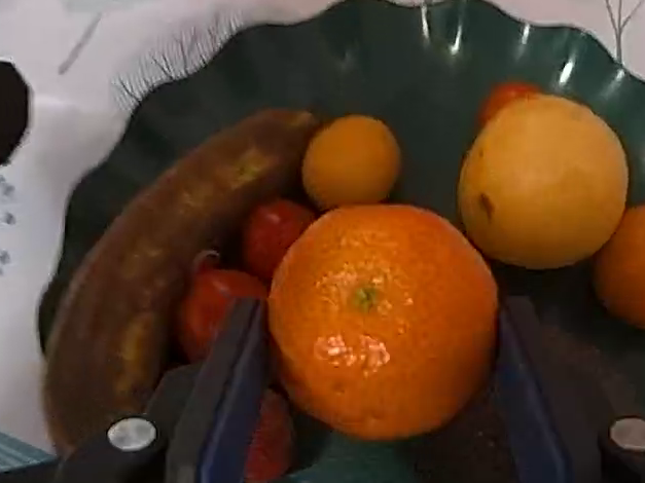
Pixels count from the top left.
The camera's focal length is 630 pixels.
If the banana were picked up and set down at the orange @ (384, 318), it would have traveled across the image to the right.
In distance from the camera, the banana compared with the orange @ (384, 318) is farther.
